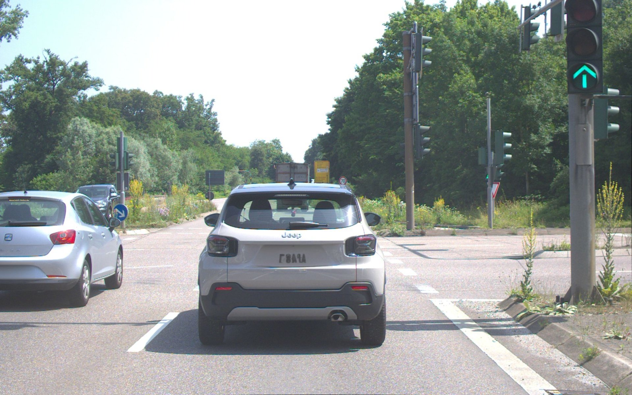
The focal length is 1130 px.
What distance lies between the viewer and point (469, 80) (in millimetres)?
63775

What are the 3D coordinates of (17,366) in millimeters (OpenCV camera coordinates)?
(-2485, 1439, 9462)

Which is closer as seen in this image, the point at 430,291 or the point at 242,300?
the point at 242,300

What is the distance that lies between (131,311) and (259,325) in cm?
413

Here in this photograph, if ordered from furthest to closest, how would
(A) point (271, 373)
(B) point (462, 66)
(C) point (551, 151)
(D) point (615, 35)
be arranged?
(D) point (615, 35) → (B) point (462, 66) → (C) point (551, 151) → (A) point (271, 373)

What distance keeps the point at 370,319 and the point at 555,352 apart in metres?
1.85

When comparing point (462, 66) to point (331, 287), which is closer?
point (331, 287)

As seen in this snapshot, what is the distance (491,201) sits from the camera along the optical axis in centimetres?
5919

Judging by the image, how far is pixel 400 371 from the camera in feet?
30.8

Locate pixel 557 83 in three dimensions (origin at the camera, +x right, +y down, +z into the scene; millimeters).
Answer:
(12945, -5810, 59939)

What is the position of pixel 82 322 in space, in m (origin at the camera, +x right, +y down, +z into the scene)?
(-2.61, 1.44, 12.72)

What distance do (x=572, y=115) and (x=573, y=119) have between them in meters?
0.20

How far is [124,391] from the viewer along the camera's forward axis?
8.32 m

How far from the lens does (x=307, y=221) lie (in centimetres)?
1229

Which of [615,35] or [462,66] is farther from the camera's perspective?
[615,35]

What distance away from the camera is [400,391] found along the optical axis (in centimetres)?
839

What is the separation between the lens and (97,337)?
11.4 metres

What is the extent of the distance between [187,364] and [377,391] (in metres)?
2.01

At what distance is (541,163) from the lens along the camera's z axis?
60915mm

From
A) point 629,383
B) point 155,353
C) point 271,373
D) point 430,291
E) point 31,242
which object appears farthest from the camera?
point 430,291

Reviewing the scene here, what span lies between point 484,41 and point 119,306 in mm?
54439

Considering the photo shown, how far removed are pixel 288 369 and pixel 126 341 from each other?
215cm

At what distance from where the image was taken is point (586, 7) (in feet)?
77.6
